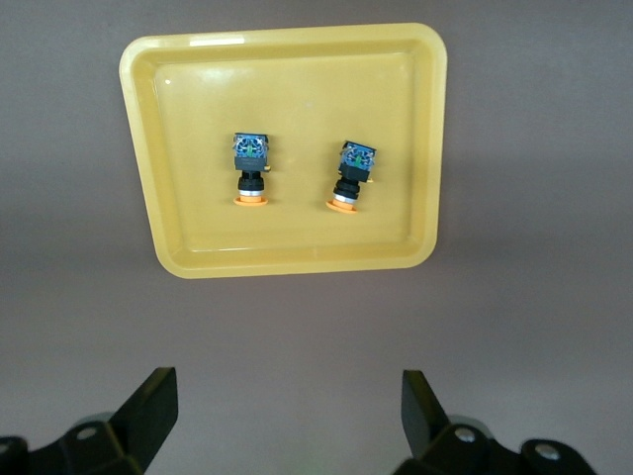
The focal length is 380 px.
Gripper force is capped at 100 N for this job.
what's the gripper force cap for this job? The gripper force is capped at 100 N.
Depth of the point at <575, 203> minus depth of the point at <540, 455> (m)? By about 0.373 m.
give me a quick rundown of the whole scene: A yellow rectangular tray sits on a plain grey surface, holding two similar small parts with blue and black bodies and orange ends. Two black gripper fingers show at the bottom edge of the view, and they aren't holding anything.
Depth reading at the tray seen at <298, 119> (m)? Close to 0.431 m.
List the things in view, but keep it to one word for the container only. Tray
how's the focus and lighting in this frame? Fairly sharp, soft even light
